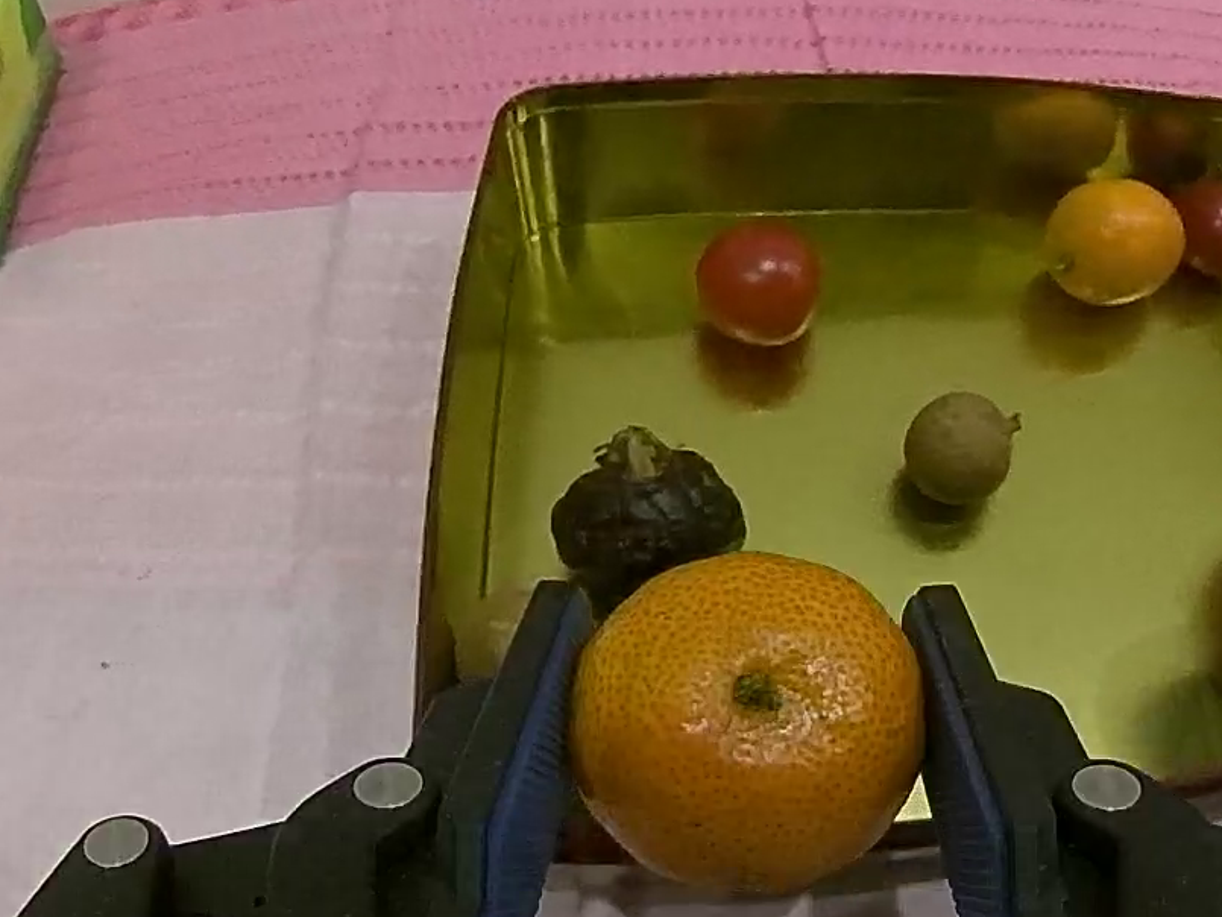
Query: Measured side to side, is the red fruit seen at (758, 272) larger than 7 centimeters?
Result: no
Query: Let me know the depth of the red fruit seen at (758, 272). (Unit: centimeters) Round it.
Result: 22 centimeters
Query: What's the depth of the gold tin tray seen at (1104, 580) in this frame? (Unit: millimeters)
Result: 199 millimeters
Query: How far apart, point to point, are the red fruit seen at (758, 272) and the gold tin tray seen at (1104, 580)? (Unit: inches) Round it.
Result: 4 inches
